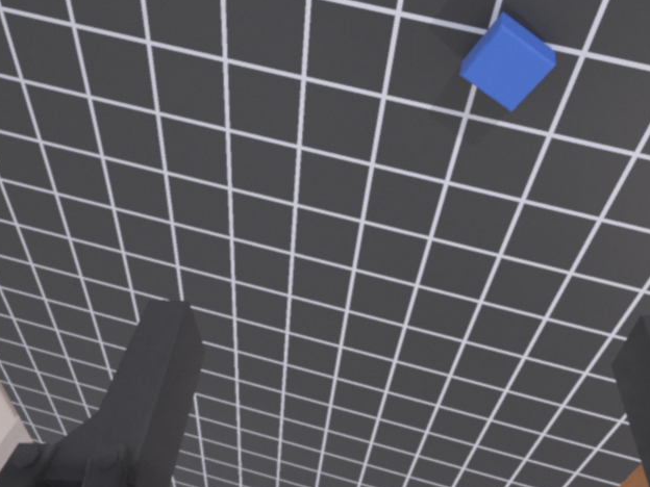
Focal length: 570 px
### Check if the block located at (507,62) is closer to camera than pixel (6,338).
yes

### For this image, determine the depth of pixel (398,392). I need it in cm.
~44.1 centimeters

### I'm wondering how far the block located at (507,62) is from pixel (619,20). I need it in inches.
~1.9 inches

